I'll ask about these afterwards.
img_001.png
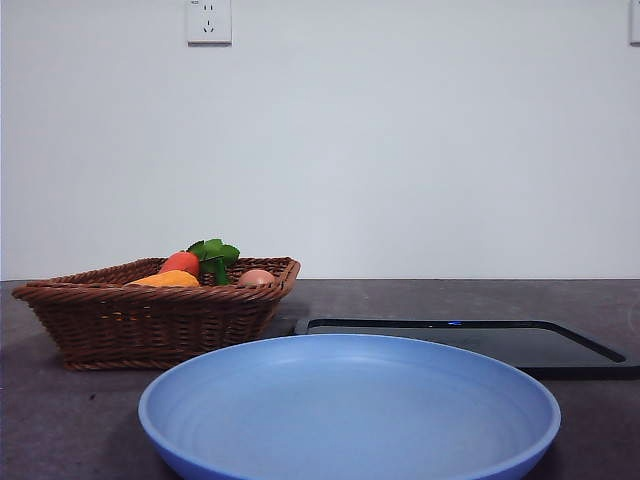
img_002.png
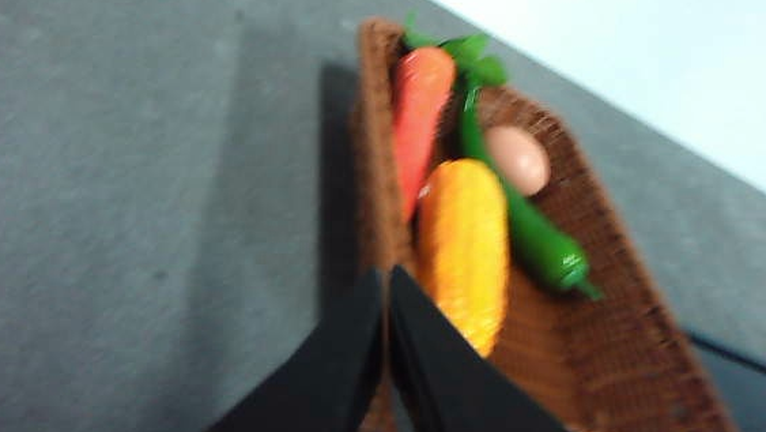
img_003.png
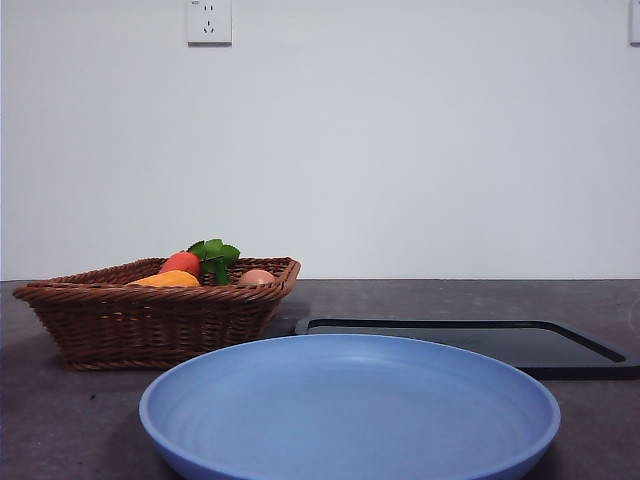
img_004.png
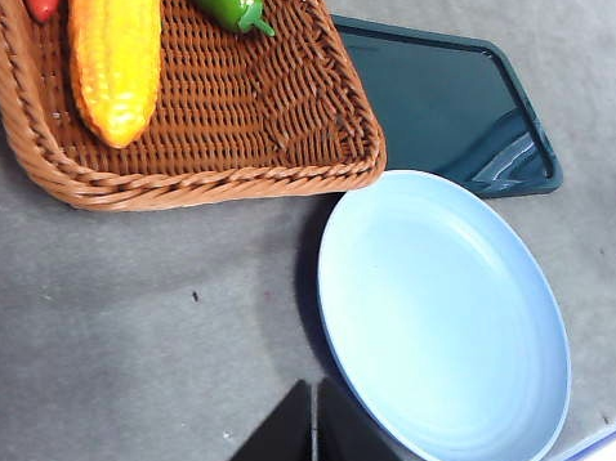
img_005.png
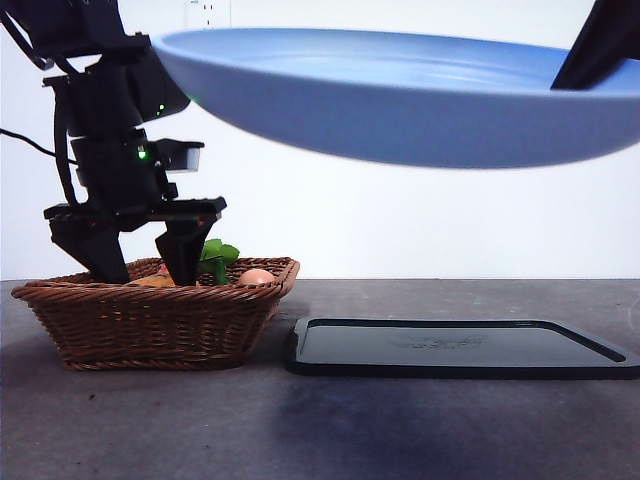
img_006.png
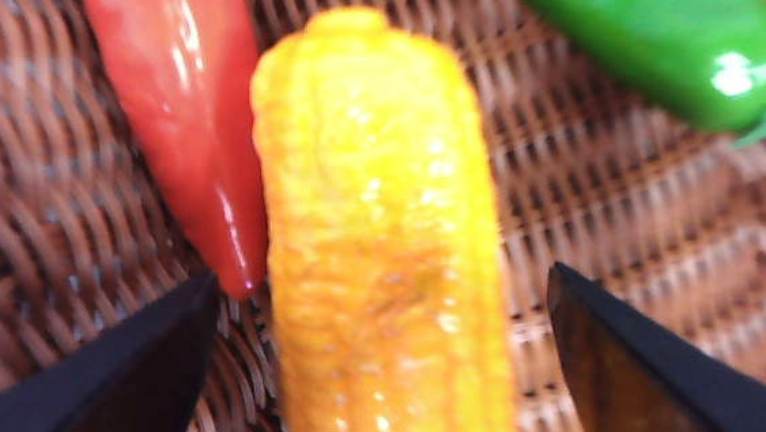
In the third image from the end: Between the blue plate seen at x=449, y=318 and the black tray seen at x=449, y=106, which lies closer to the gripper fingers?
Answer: blue plate
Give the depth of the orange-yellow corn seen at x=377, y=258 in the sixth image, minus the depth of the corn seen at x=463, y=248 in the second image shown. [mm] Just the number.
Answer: -189
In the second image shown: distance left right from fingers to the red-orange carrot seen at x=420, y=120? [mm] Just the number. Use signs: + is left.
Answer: -20
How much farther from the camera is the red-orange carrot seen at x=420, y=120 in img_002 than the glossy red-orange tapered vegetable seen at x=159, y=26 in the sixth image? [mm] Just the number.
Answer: 256
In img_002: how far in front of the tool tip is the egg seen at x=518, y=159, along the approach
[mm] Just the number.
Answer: 308
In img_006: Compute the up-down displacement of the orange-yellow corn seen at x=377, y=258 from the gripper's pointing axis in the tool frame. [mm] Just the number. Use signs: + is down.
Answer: -11
